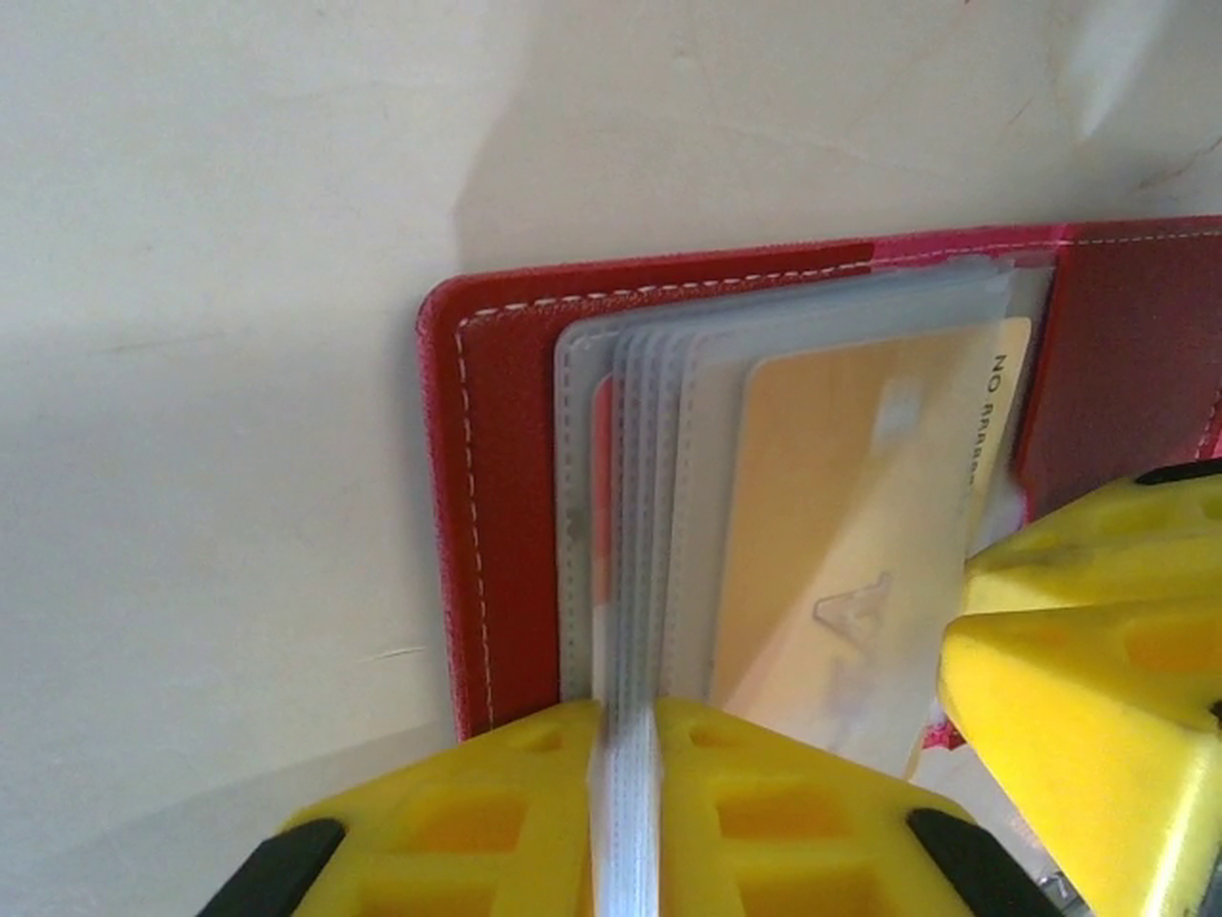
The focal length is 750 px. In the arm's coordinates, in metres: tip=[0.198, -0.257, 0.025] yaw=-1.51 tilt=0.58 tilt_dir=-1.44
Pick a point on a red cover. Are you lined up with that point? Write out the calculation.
Red cover: at (493, 516)
Going straight down, the gripper lands at: (624, 737)
Gap right in the image ≈ -0.013 m
Gap up in the image ≈ 0.034 m
Image right, in the arm's axes = (cos(yaw), sin(yaw)) = (cos(-1.51), sin(-1.51)) = (0.061, -0.998)
Image up, in the arm's axes = (-sin(yaw), cos(yaw)) = (0.998, 0.061)
Move = gap right × image right + gap up × image up = -0.013 × (0.061, -0.998) + 0.034 × (0.998, 0.061) = (0.033, 0.015) m
Target = tip + move = (0.198, -0.257) + (0.033, 0.015) = (0.231, -0.242) m
Length of the move = √(0.033² + 0.015²) = 0.036 m
Lined up (within 0.02 m)? 0.036 ≥ 0.02, so no
